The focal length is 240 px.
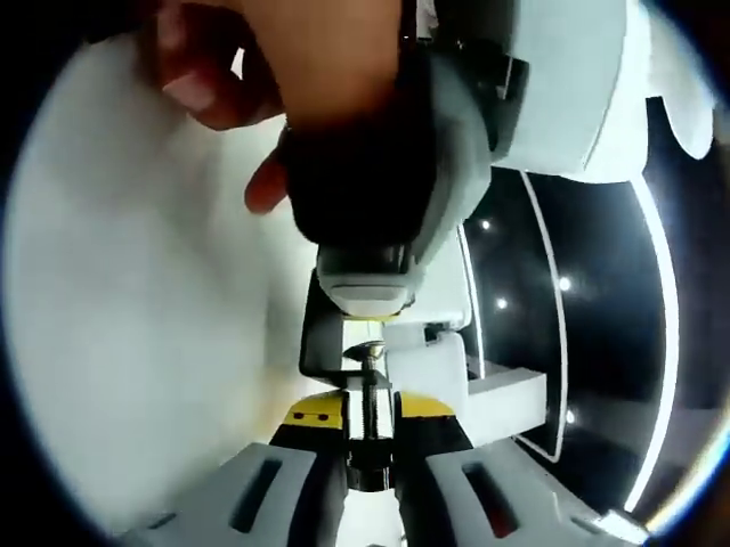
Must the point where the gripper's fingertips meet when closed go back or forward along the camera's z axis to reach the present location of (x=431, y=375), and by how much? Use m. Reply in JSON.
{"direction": "forward", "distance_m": 0.533}

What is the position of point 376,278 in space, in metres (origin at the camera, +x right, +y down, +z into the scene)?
(0.000, 0.001, 0.053)

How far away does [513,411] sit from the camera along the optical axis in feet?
7.45

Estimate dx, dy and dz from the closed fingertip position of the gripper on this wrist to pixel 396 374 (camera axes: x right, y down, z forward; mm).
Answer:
(51, 250, 564)

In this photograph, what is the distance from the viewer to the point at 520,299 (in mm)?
3351

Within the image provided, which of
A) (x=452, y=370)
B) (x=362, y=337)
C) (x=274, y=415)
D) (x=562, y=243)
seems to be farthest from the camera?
(x=562, y=243)

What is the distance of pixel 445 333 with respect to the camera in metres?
0.74

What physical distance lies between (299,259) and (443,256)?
2.040 feet

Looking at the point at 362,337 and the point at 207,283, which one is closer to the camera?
the point at 207,283

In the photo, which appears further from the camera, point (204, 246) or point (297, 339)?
point (297, 339)

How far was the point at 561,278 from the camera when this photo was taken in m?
2.27

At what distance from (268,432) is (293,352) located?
0.05m

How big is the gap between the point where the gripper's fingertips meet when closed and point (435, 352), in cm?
60.4

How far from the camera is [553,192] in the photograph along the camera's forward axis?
2.26 m

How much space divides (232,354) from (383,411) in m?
0.51

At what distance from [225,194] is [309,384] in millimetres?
121

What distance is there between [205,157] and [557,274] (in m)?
3.10

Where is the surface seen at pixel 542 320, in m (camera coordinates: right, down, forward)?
(2.397, 0.666, 2.824)

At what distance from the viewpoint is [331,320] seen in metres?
0.11

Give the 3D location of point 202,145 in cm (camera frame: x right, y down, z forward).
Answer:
(-6.4, -4.8, 6.2)

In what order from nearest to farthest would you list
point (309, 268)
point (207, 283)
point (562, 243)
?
point (207, 283) < point (309, 268) < point (562, 243)

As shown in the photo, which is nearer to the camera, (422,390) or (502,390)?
(422,390)

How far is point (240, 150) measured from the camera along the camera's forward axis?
0.09 metres

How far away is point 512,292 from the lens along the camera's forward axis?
3.56m

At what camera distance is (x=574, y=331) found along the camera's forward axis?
6.925 feet

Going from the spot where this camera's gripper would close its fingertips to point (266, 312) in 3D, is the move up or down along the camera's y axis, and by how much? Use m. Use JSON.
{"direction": "up", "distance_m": 0.037}

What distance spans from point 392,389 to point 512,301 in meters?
3.65
